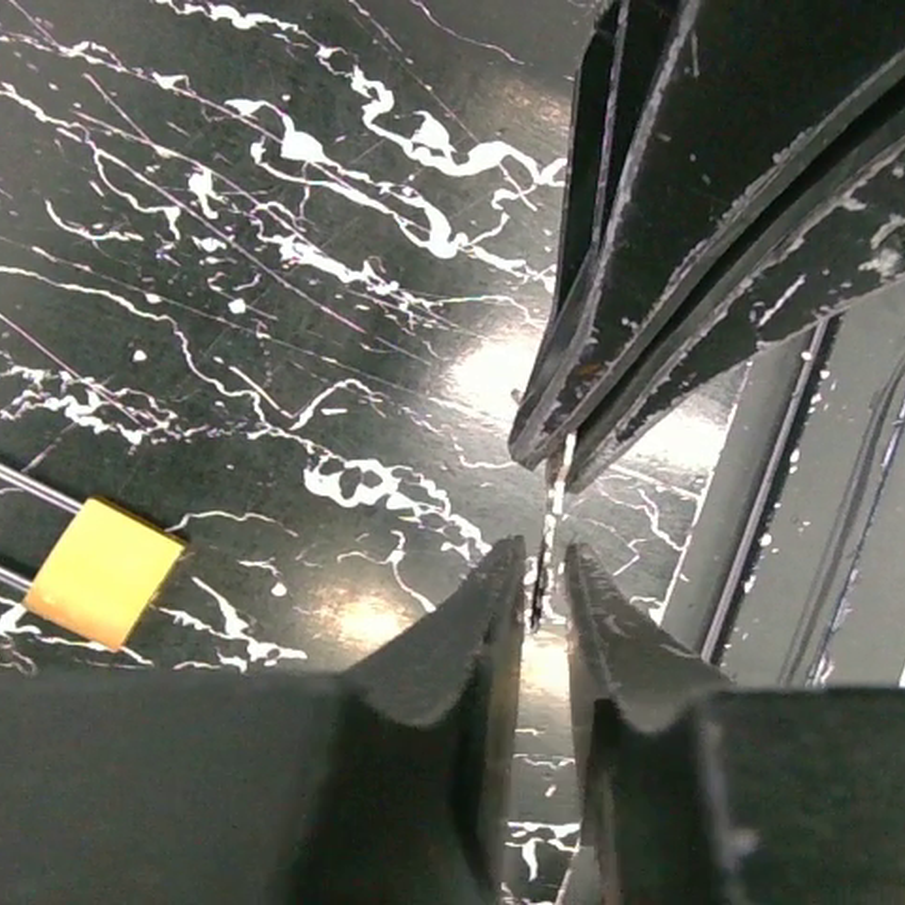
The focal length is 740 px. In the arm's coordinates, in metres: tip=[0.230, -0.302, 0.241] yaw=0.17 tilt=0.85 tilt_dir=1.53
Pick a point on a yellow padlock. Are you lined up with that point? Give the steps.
Yellow padlock: at (110, 560)
Where the gripper would land if lowered vertically: (439, 479)
Error right in the picture: about -0.147 m
Error up in the picture: about -0.035 m
Picture right, in the arm's axes = (cos(yaw), sin(yaw)) = (cos(0.17), sin(0.17)) = (0.986, 0.169)
Picture up, in the arm's axes = (-sin(yaw), cos(yaw)) = (-0.169, 0.986)
Move = error right * picture right + error up * picture up = -0.147 * (0.986, 0.169) + (-0.035) * (-0.169, 0.986) = (-0.139, -0.059) m
New position = tip + move = (0.230, -0.302) + (-0.139, -0.059) = (0.091, -0.361) m
Distance to move = sqrt((-0.139)^2 + (-0.059)^2) = 0.151 m
Lined up (within 0.02 m)? 0.151 >= 0.02, so no
